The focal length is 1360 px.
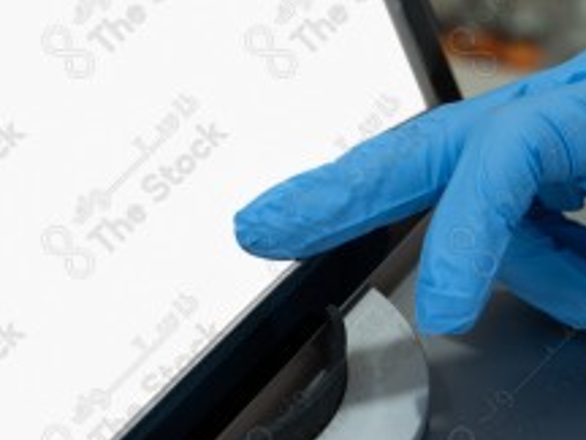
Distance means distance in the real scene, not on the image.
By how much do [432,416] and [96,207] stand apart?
21cm

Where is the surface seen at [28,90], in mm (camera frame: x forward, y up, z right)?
(509, 49, -100)

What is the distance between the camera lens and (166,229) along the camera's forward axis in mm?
565

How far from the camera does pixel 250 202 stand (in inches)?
23.5

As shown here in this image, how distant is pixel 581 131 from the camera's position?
60 centimetres

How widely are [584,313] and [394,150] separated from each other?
159 mm

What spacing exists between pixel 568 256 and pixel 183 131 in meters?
0.24

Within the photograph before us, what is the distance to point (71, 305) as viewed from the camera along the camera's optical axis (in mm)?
512

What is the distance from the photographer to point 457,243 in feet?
1.92

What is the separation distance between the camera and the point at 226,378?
1.90 ft

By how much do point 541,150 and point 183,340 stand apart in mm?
174

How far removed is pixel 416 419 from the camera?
2.07 feet

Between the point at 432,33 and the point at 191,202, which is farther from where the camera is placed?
the point at 432,33

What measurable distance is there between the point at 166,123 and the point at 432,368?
0.68 ft

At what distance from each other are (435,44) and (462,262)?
19 centimetres

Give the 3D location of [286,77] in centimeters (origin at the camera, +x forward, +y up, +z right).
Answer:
(64, 7, 0)

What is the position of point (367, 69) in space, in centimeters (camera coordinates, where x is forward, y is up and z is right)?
(69, 8, 4)

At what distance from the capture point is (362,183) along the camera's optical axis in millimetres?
603

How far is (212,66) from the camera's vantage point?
23.7 inches
